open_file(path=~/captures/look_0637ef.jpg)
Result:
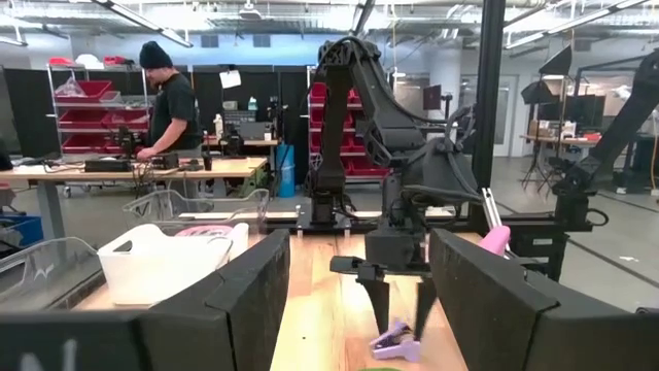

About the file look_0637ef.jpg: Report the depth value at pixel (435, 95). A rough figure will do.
Pixel (435, 95) sits about 4.5 meters away.
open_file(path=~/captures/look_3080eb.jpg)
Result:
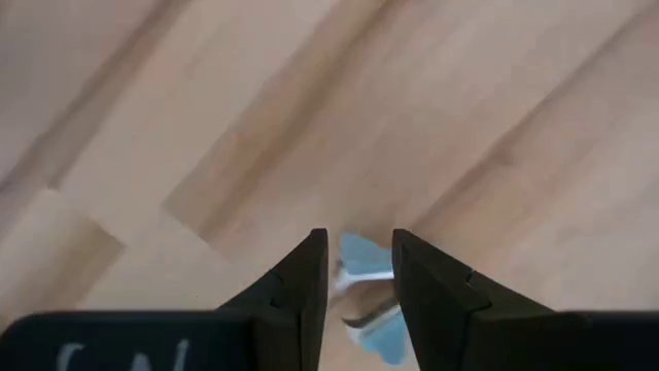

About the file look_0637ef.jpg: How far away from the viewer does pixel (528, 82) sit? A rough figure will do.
Pixel (528, 82) sits about 4.5 meters away.
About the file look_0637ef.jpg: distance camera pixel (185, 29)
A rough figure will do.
Depth: 4.6 meters.
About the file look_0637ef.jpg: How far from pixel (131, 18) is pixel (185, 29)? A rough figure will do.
My estimate is 0.7 meters.
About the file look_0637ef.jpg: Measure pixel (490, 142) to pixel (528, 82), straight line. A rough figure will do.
4.5 meters
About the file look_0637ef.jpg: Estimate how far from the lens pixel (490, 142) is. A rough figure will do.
That's 0.8 meters.
